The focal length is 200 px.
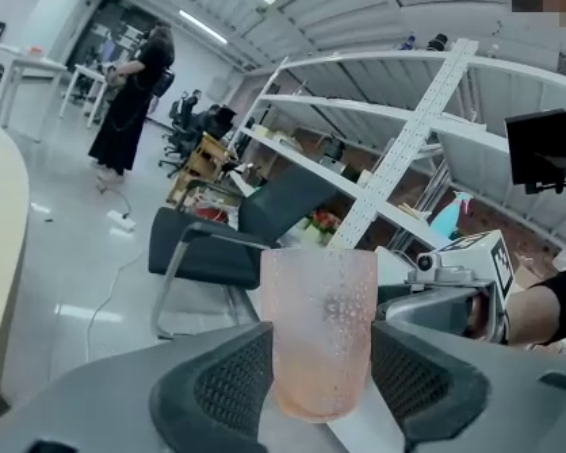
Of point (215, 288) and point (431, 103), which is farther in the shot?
point (215, 288)

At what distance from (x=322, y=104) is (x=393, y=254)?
1.168 meters

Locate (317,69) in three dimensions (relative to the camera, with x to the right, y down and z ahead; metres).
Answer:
(0.289, -1.619, 1.791)

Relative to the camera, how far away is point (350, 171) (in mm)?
1087

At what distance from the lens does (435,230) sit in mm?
630

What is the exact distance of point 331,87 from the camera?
202.6 cm

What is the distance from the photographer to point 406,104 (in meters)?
1.419

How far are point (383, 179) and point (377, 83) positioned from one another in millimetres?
1230

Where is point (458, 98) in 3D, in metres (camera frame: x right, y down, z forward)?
(1.063, -0.841, 0.872)

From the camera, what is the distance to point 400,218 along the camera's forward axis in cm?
74.1

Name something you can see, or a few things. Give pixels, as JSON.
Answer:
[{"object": "cup", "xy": [321, 333]}]

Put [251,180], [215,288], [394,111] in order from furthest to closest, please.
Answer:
[251,180] → [215,288] → [394,111]

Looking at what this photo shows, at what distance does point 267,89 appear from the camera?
235.1cm

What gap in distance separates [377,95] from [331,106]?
775 mm

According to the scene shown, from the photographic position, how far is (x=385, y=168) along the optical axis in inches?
32.39

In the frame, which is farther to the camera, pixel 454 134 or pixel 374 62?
pixel 374 62

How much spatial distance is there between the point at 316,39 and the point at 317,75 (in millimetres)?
1966

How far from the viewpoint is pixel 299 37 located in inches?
118.88
